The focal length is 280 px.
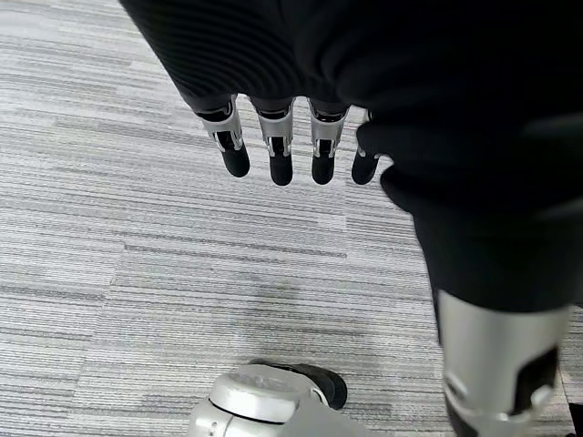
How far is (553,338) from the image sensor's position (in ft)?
0.219

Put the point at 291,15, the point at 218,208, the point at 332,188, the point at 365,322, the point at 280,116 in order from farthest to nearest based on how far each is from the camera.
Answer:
the point at 332,188, the point at 218,208, the point at 365,322, the point at 280,116, the point at 291,15

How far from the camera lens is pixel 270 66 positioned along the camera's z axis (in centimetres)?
7.9

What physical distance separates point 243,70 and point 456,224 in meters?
0.070

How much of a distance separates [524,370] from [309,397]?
0.763 feet

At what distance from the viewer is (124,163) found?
0.616 meters

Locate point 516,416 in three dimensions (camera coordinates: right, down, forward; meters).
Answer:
(0.059, 0.049, 0.076)

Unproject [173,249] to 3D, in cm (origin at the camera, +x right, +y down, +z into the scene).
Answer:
(-24.0, 2.9, 55.1)

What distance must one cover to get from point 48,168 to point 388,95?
2.473ft

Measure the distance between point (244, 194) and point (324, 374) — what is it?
394 millimetres

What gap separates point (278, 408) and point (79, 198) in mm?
572

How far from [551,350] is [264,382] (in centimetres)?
25.0

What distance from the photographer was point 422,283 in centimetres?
60.4

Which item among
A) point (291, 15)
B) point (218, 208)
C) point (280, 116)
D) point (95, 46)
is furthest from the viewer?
point (95, 46)

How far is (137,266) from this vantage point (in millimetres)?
528

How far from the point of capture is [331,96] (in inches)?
3.68

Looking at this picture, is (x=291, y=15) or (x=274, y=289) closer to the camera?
(x=291, y=15)

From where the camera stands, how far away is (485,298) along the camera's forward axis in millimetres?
67

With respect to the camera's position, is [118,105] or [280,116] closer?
[280,116]

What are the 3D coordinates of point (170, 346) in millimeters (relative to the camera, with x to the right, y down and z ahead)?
(-214, 188, 482)

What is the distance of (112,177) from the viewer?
59.8 centimetres

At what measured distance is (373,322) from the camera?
551 millimetres

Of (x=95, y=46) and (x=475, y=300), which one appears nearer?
(x=475, y=300)
